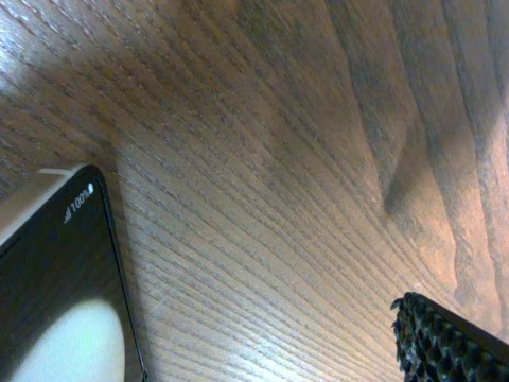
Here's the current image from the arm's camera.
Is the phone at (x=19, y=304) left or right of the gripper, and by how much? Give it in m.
left: 0.037 m

